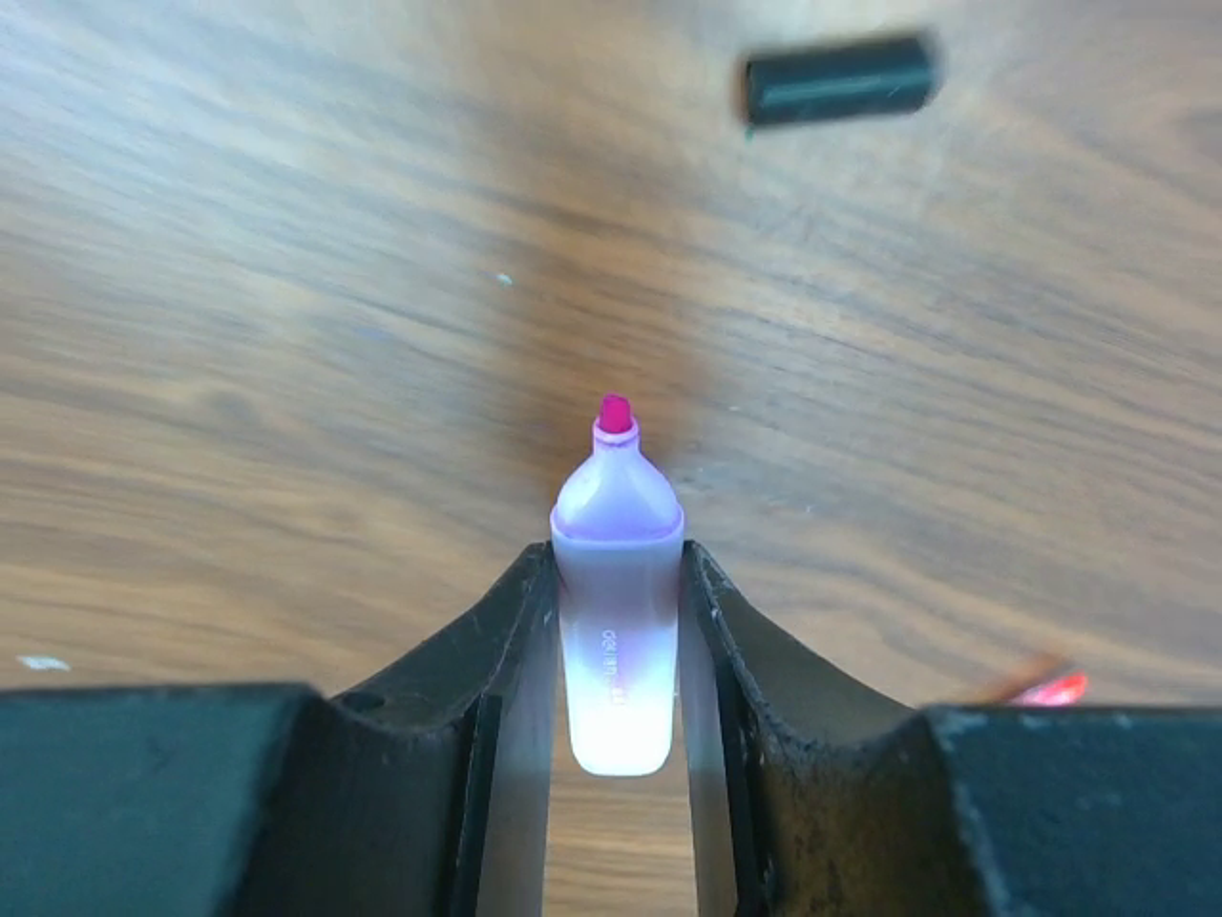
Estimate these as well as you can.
Suppose a robot must pull the black cap at (884, 75), not push it, so it ends up further off-centre in the image. Which side of the black cap at (884, 75) should the gripper hold, left or right?
right
Hit the black cap at (884, 75) sideways toward the nearest side edge of the frame. Which way is that, left or right?
right
